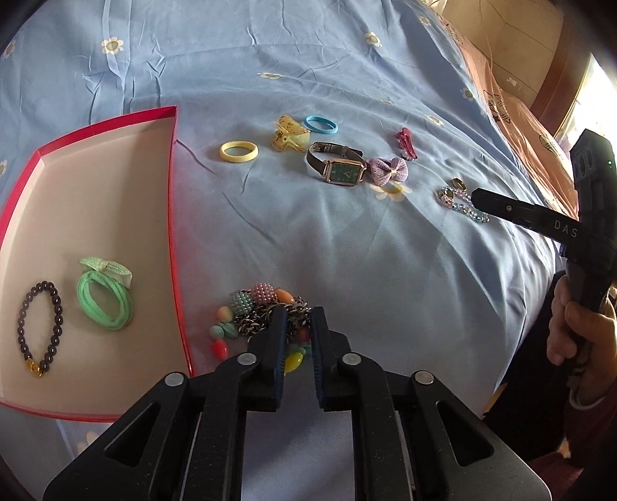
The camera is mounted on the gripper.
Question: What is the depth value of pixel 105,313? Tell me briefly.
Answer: 11.0 cm, roughly.

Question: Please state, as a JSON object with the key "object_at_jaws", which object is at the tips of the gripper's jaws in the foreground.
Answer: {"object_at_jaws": "a bunched-up piece of jewellery with multicoloured beads and a metal chain"}

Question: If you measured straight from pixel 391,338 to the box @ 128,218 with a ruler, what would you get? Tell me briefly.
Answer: Estimated: 20.6 cm.

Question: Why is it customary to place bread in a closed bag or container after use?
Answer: Doing so slows the loss of moisture, which helps to keep the bread from drying out.

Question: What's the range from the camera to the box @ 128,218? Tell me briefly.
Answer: Around 15.2 cm.

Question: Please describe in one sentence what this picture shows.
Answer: The picture shows a dark gripper reaching toward beaded jewellery on a blue floral cloth, with a red-rimmed tray, a wristwatch and various small accessories nearby, while a person's hand holds another dark device at the right.

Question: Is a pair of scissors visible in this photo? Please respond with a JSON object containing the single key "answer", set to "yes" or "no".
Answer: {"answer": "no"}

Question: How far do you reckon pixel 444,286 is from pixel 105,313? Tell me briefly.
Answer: I get 23.3 cm.

